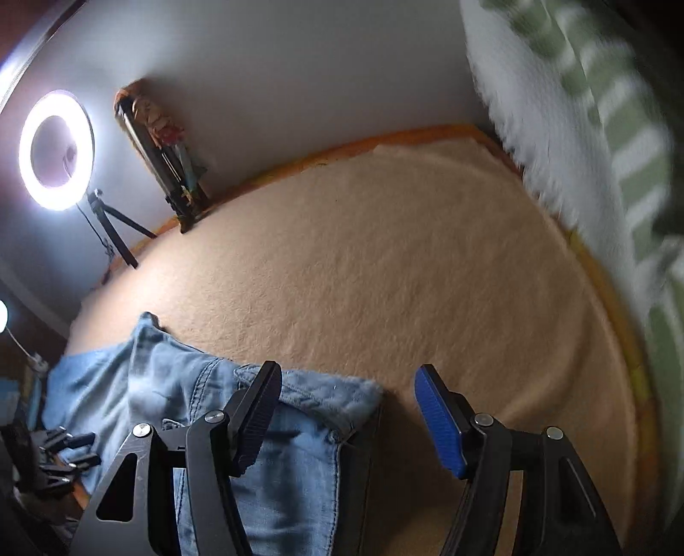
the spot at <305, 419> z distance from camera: 5.0 in
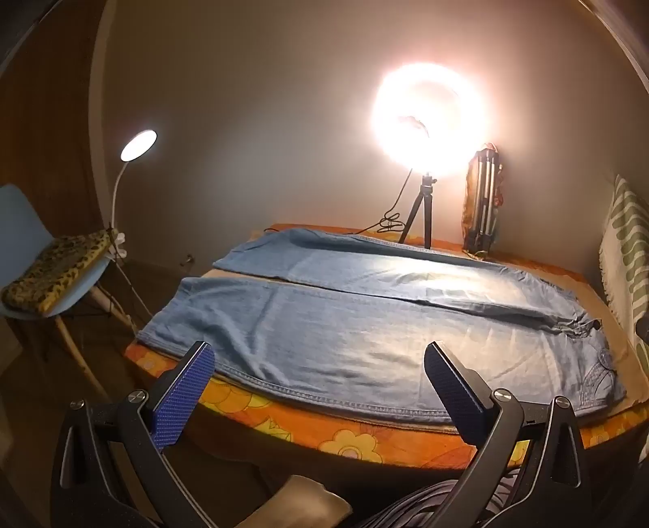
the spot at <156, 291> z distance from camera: 42.2 in
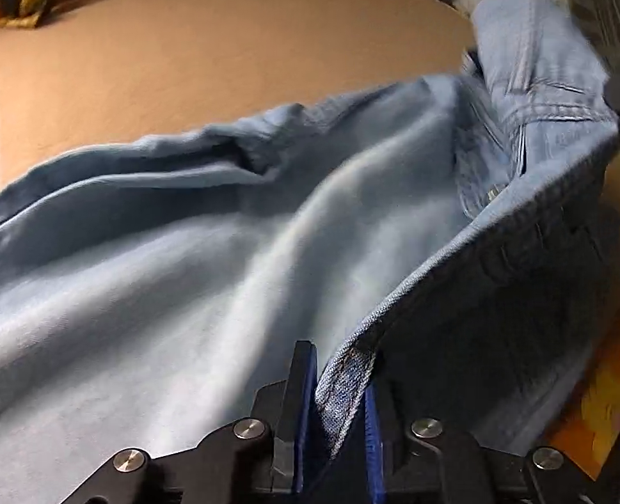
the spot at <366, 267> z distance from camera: 5.7 in
